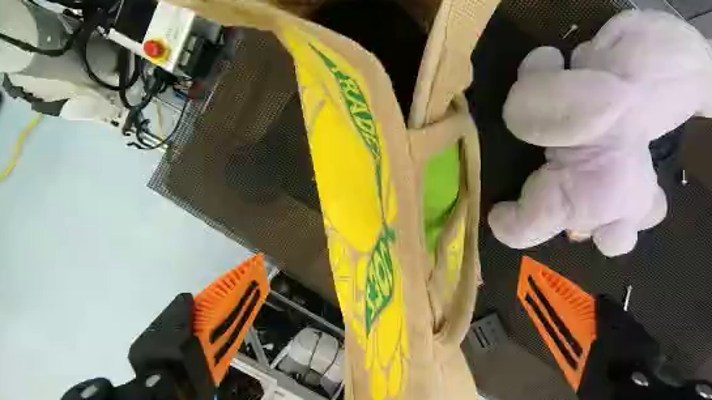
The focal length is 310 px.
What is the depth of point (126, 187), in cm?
113.3
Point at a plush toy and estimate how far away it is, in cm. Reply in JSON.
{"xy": [649, 73], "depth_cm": 27.1}
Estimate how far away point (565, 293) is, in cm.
14.2
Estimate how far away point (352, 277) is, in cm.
38.9
